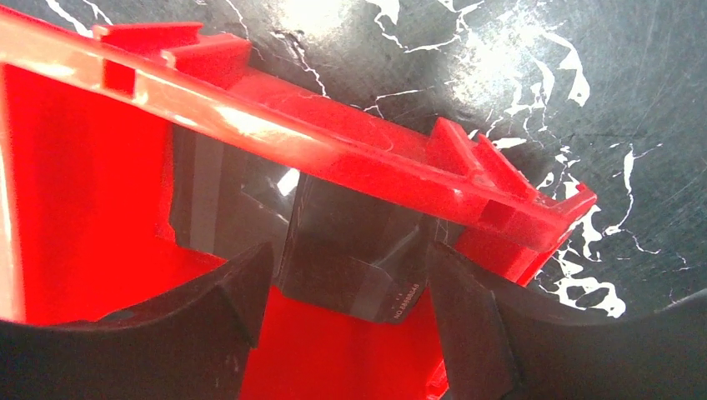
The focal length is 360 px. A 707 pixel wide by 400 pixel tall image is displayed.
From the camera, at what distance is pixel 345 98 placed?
15.1 centimetres

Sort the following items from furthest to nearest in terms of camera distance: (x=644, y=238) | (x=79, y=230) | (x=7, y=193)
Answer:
1. (x=644, y=238)
2. (x=79, y=230)
3. (x=7, y=193)

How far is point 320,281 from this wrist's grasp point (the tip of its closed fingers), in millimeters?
42

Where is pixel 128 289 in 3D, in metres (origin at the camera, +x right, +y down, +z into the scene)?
(-0.096, 0.037, 0.152)

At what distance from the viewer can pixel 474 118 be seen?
0.152 meters

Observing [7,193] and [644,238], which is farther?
[644,238]

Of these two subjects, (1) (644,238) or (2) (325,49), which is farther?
(1) (644,238)

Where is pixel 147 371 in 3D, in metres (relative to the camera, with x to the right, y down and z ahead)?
(-0.035, 0.028, 0.061)

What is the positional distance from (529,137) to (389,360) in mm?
118

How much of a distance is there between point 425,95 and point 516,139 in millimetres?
44

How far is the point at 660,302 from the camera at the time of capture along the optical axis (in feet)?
0.624

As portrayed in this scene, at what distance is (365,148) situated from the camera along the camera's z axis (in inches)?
3.23

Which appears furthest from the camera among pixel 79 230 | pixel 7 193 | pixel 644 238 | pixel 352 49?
pixel 644 238

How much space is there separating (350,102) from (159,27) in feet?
0.242

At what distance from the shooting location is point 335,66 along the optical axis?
0.478 ft

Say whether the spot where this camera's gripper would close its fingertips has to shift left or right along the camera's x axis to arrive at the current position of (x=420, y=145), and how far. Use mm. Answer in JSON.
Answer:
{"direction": "right", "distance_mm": 28}

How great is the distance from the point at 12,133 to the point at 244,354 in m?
0.086

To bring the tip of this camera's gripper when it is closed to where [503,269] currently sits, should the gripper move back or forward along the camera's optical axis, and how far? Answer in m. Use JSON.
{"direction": "back", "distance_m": 0.042}

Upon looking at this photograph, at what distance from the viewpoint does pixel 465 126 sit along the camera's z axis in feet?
0.504

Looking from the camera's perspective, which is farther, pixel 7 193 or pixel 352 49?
pixel 352 49

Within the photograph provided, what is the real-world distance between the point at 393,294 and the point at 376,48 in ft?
0.379

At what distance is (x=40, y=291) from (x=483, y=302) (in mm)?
134

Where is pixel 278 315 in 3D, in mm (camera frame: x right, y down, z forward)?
(-37, 55, 176)

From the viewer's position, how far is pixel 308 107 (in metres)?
0.132

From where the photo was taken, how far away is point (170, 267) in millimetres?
172

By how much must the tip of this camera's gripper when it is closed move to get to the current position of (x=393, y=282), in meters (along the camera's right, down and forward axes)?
(0.021, 0.020, 0.031)

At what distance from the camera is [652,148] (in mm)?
153
